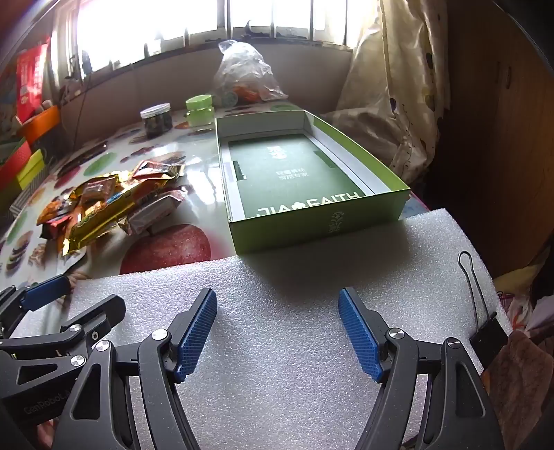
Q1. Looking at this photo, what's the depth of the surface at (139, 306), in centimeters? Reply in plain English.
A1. The camera sees the surface at (139, 306) at a depth of 11.5 centimeters.

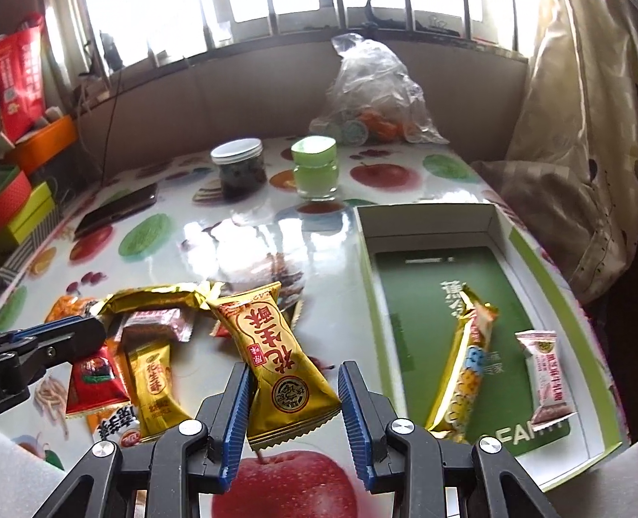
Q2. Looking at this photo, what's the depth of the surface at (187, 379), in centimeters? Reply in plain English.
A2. The camera sees the surface at (187, 379) at a depth of 18.5 centimeters.

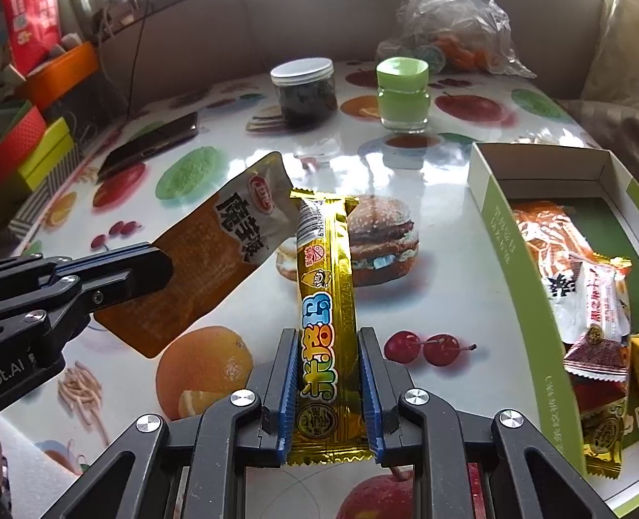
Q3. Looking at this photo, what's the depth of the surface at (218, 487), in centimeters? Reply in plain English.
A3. The camera sees the surface at (218, 487) at a depth of 4.9 centimeters.

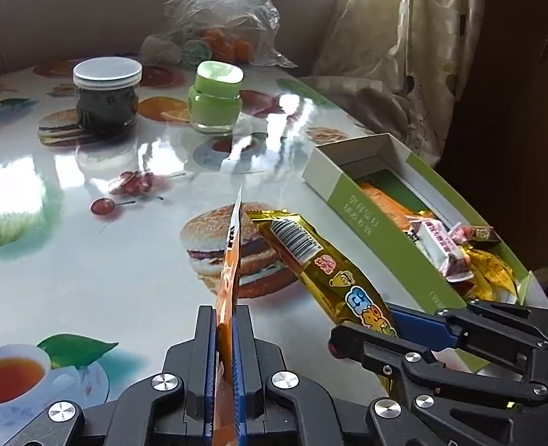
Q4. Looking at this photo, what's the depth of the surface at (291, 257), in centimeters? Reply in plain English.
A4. The camera sees the surface at (291, 257) at a depth of 17.9 centimeters.

